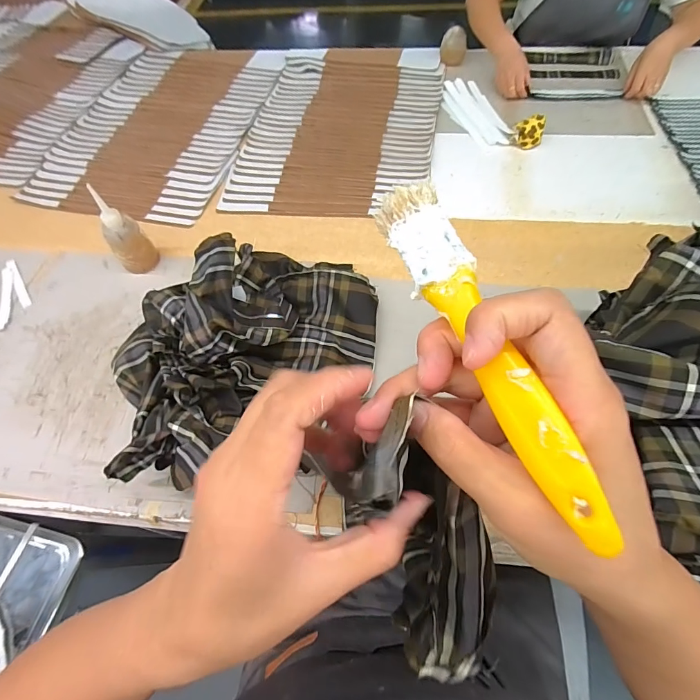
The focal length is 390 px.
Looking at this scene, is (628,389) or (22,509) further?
(22,509)

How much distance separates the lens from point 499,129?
86.2cm

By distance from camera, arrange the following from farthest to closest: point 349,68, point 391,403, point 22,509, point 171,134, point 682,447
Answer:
point 349,68 → point 171,134 → point 22,509 → point 682,447 → point 391,403

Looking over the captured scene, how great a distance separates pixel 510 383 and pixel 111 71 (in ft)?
4.53

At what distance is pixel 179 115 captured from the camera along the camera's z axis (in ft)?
3.11

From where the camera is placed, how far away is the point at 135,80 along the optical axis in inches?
40.16

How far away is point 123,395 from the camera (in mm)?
574

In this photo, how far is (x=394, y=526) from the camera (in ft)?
0.52

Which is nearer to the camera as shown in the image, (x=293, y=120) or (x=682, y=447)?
(x=682, y=447)

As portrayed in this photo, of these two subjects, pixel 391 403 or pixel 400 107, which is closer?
pixel 391 403

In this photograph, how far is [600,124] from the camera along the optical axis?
2.794 feet

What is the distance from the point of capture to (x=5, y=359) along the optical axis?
626mm

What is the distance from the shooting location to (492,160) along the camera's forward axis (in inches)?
32.78

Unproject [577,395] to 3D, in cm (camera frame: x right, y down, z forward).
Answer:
(7.8, 1.5, 13.2)

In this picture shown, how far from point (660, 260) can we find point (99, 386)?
743 mm

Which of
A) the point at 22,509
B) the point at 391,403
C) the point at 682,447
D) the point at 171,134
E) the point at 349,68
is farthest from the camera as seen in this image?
the point at 349,68

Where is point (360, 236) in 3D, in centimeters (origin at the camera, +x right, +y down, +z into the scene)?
(2.1, -21.8, 73.7)

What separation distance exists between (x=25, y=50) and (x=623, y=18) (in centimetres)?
159.8

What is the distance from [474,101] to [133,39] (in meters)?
1.00

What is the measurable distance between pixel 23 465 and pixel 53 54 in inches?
47.77

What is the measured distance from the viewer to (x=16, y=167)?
864mm

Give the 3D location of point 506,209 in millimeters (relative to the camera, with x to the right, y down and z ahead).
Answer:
(305, -272, 750)

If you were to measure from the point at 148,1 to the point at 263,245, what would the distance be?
1034mm
